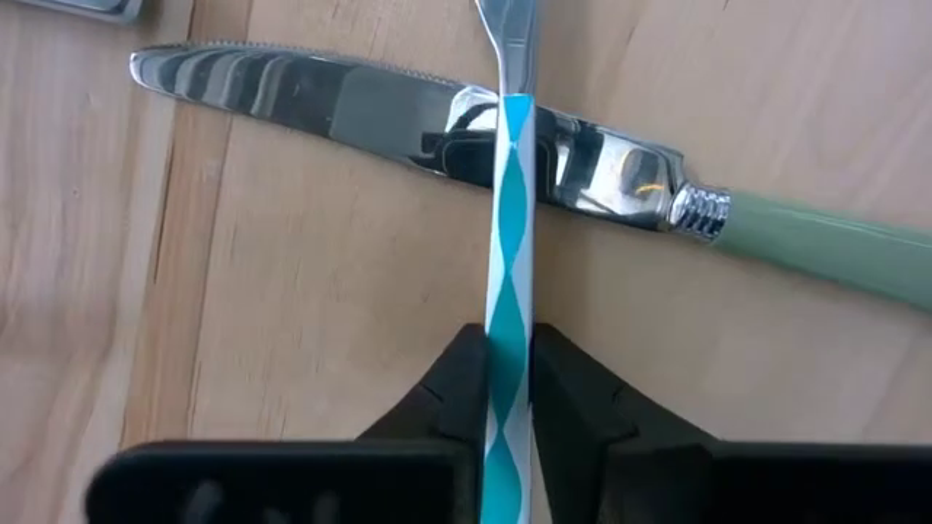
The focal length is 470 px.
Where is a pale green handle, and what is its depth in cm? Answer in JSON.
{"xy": [868, 255], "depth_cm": 10.5}
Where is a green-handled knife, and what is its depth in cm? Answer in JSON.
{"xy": [415, 117], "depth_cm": 9.7}
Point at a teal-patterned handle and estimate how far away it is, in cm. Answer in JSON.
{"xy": [510, 315], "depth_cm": 9.4}
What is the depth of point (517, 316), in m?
0.094
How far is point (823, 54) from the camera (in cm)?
9.6
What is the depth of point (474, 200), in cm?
10.2
